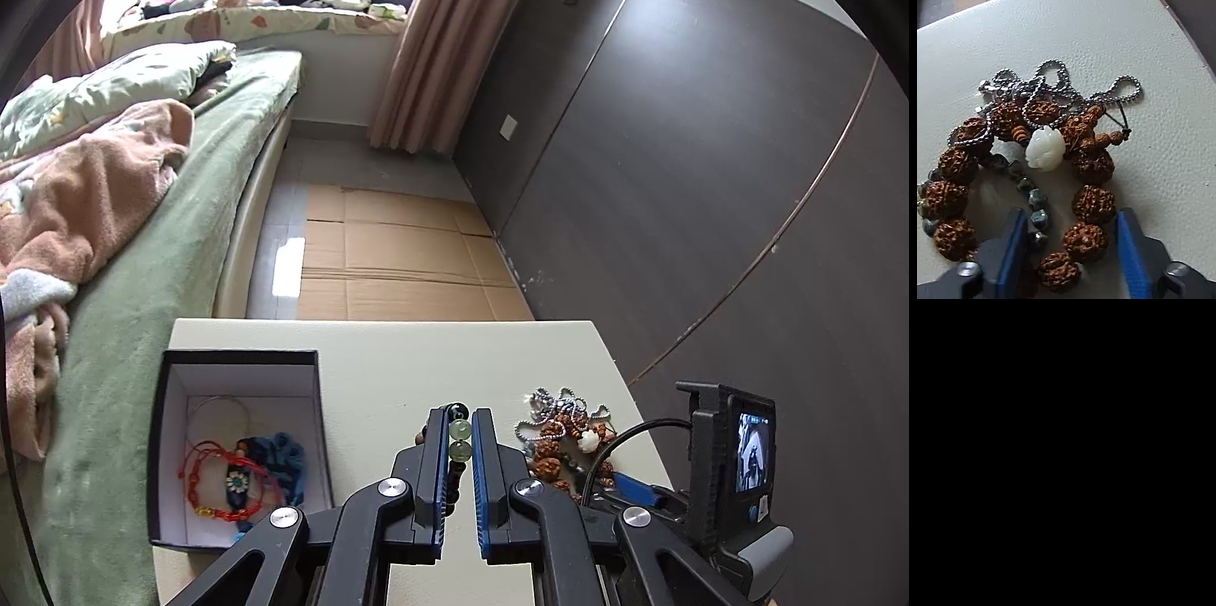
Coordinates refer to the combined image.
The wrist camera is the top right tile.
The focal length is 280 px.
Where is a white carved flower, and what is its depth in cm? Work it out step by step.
Position in the image: (1044, 148)
Edge pixels: (1039, 170), (1052, 129)
Size in the image = √((1052 − 1039)² + (170 − 129)²) = 43 px
True size ≈ 1.8 cm
Depth = focal length × true size / size in the image = 280 × 1.8 / 43 = 11.7 cm
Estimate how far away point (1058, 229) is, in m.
0.126
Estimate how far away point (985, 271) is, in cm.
7.7
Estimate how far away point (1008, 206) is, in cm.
13.3
